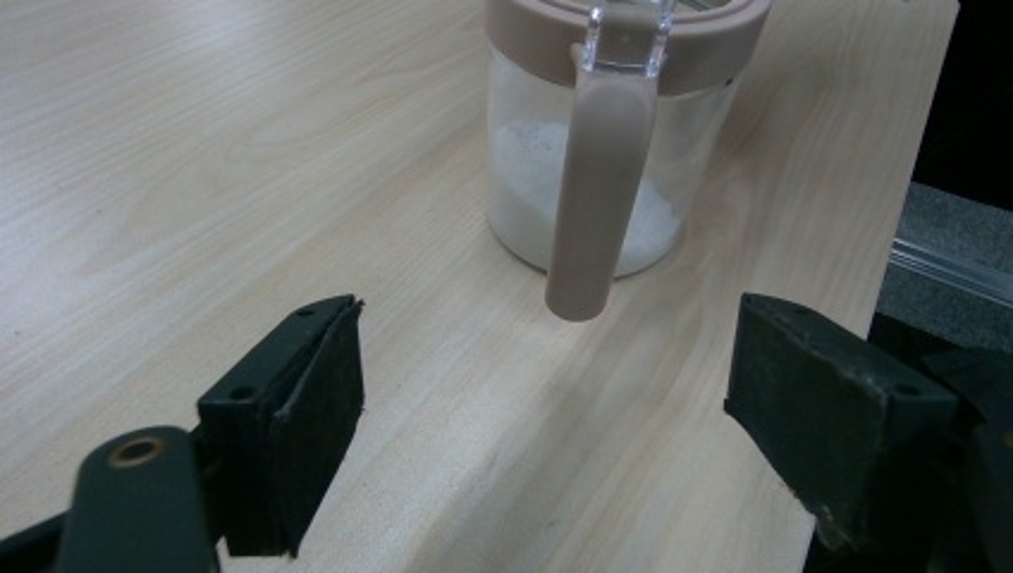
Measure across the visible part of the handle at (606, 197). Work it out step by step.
True size ≈ 1.8 cm
Endpoints: (561, 190), (634, 202)
Size in pixels = sqrt((634 - 561)^2 + (202 - 190)^2) = 74 px
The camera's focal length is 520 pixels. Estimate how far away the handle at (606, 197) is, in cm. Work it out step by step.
Depth = focal length * true size / size in pixels = 520 * 1.8 / 74 = 12.6 cm
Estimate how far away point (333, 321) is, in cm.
8.7
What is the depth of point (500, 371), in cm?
16.8
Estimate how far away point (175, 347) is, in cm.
16.9
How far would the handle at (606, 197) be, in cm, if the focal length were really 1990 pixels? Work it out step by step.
Depth = focal length * true size / size in pixels = 1990 * 1.8 / 74 = 48.4 cm
